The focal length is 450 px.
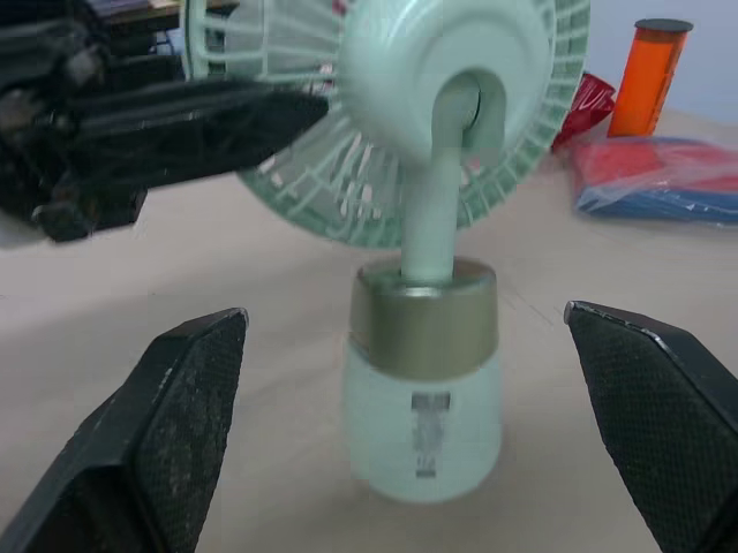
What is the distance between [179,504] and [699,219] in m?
0.426

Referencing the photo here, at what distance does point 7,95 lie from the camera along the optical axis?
0.106 metres

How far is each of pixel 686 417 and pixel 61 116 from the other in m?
0.142

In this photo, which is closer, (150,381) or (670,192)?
(150,381)

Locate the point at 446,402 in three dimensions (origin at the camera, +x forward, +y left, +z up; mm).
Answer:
(167, -28, -47)

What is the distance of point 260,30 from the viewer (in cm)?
12.4

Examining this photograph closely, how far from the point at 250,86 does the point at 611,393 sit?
0.112m

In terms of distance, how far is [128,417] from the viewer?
5.9cm

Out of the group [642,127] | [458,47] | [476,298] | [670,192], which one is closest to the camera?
[458,47]

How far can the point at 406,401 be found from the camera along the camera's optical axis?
168 mm

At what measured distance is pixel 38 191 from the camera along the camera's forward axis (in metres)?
0.116

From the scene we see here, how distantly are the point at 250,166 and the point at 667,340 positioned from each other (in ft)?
0.359

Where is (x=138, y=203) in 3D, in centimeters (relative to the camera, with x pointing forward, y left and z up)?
(13.7, 7.1, 2.2)

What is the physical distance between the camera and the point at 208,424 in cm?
7.5

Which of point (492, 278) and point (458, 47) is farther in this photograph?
point (492, 278)

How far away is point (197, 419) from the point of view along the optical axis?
0.070 m

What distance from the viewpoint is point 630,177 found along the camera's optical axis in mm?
363

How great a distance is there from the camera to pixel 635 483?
0.075 m

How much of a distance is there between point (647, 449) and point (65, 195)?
0.141m

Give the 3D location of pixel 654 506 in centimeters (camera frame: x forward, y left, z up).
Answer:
(7.0, -4.4, -3.6)

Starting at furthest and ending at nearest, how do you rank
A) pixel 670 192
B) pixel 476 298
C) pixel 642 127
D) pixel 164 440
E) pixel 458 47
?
pixel 642 127 → pixel 670 192 → pixel 476 298 → pixel 458 47 → pixel 164 440

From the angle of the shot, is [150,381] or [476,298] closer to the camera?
[150,381]

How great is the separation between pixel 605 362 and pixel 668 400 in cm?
1.8
